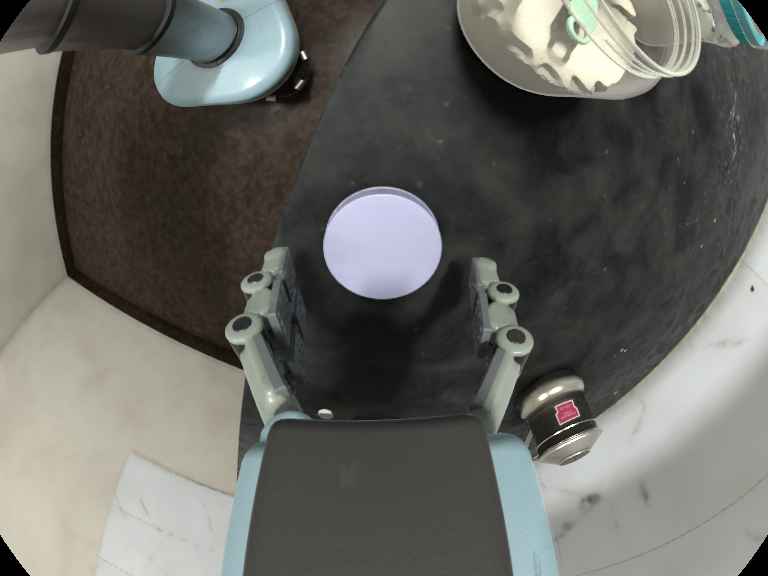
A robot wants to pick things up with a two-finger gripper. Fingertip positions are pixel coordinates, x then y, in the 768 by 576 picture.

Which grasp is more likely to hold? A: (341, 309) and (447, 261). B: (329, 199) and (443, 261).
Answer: B

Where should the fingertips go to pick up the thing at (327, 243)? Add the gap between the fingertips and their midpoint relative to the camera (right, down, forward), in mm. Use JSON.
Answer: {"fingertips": [[314, 244], [449, 243]], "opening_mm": 90, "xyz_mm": [-1, -30, 179]}

